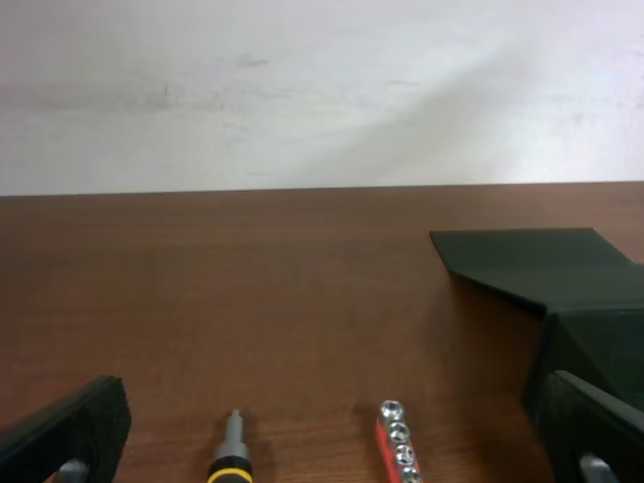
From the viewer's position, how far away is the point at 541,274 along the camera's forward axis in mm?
419

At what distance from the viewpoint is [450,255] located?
19.00 inches

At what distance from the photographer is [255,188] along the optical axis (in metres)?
0.653

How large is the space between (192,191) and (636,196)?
2.154ft

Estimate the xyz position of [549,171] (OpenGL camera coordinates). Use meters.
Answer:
(0.352, 0.109, -0.660)

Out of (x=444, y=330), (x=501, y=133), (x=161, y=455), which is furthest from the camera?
(x=501, y=133)

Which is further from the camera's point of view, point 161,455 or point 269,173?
point 269,173

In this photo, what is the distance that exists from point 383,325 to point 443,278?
0.101 meters

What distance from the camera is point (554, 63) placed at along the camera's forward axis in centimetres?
58.4

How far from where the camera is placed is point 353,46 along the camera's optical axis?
56.4 centimetres

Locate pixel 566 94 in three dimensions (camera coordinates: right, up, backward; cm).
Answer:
(34.9, 21.0, -60.6)

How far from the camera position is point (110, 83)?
575mm

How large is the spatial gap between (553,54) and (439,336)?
448mm

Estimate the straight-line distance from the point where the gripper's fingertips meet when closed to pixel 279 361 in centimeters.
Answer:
26.4

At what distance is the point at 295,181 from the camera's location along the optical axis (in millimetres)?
651

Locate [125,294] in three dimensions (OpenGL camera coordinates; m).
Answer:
(-0.192, -0.052, -0.430)

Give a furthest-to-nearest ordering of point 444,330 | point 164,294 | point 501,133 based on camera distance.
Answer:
point 501,133, point 164,294, point 444,330

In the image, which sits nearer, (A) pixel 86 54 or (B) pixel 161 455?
(B) pixel 161 455

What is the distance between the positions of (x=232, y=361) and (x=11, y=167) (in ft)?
1.619

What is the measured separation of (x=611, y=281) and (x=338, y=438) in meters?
0.259

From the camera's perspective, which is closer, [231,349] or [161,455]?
[161,455]

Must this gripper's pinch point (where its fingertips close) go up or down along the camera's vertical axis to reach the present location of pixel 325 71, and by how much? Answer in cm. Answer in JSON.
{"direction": "up", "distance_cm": 25.9}

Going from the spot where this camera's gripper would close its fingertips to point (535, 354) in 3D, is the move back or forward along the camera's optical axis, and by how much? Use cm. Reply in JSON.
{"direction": "forward", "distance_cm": 19.0}

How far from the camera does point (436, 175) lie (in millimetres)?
655

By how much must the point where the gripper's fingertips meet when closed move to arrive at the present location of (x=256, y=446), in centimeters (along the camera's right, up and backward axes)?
(-4.4, -9.8, -18.7)

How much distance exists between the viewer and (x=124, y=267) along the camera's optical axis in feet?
1.546

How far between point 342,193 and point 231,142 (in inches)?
6.84
